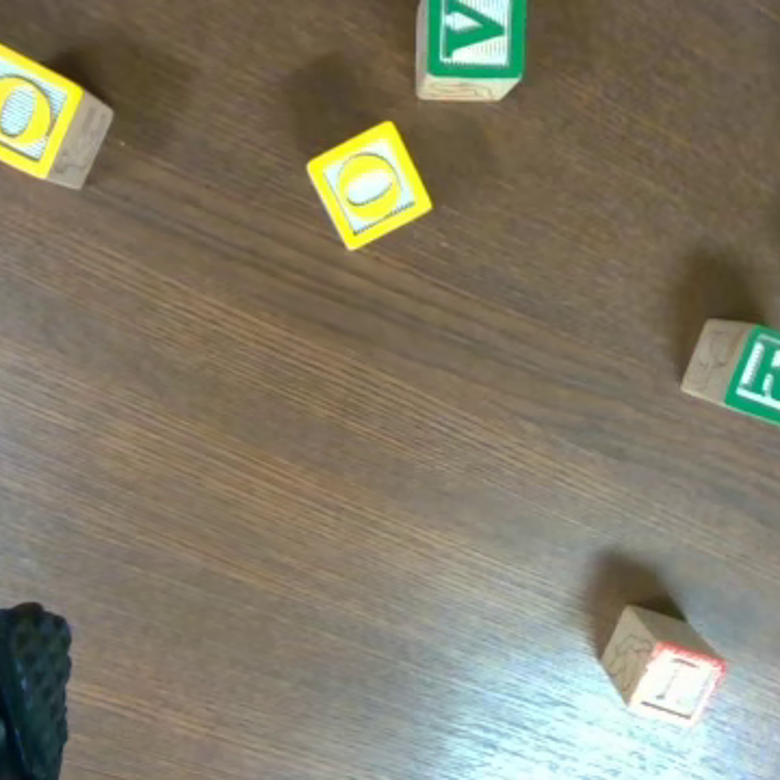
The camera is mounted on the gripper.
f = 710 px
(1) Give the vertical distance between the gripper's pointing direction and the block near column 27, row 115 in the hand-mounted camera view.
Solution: up by 2.1 inches
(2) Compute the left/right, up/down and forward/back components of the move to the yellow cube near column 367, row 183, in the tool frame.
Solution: left by 0.6 inches, up by 1.3 inches, forward by 6.1 inches
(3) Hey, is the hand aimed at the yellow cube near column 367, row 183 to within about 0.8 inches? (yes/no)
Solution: no
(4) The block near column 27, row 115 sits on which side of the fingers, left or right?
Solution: left
